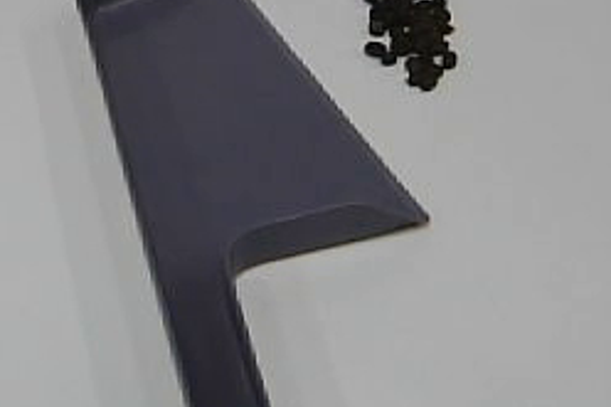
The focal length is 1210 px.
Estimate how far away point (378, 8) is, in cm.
60.3
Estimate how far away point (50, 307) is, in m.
0.495
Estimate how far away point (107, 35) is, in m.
0.607
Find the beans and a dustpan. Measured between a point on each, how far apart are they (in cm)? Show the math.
Beans: at (412, 28), depth ≈ 58.8 cm
Dustpan: at (222, 188), depth ≈ 52.7 cm
Offset across the image ≈ 12.5 cm
Depth offset = 58.8 − 52.7 = 6.1 cm
Distance = √(offset across the image² + depth offset²) = √(12.5² + 6.1²) = 13.9 cm
